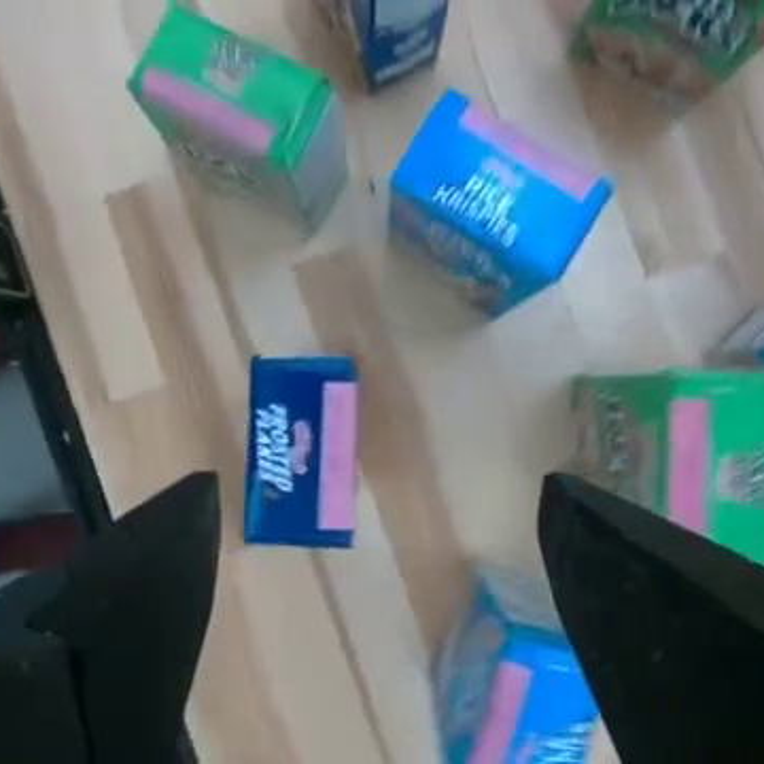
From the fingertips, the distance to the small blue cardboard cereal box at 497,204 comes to 18 cm.
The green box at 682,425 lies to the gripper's right.
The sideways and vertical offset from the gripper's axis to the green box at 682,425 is 12 cm to the right and 4 cm down.
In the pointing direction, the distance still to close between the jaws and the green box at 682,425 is 13 cm.
